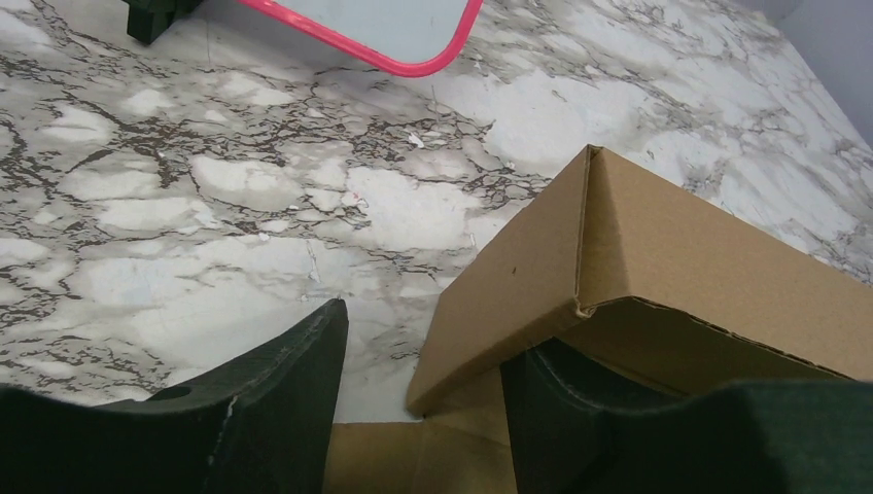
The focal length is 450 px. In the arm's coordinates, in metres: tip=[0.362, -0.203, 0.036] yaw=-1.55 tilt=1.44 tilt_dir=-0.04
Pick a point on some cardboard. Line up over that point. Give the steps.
Cardboard: at (623, 268)
Going straight down, the gripper lands at: (394, 333)
Error right in the image ≈ 0.016 m
Error up in the image ≈ -0.018 m, after correcting for the viewing angle (in raw pixels, the point is above the landing spot)
Image right, in the arm's axes = (cos(yaw), sin(yaw)) = (cos(-1.55), sin(-1.55)) = (0.021, -1.000)
Image up, in the arm's axes = (-sin(yaw), cos(yaw)) = (1.000, 0.021)
Move = error right * image right + error up * image up = 0.016 * (0.021, -1.000) + (-0.018) * (1.000, 0.021) = (-0.018, -0.016) m
New position = tip + move = (0.362, -0.203) + (-0.018, -0.016) = (0.344, -0.219) m
Distance to move = sqrt((-0.018)^2 + (-0.016)^2) = 0.024 m
Lined up to begin with (within 0.02 m)? 0.024 >= 0.02, so no
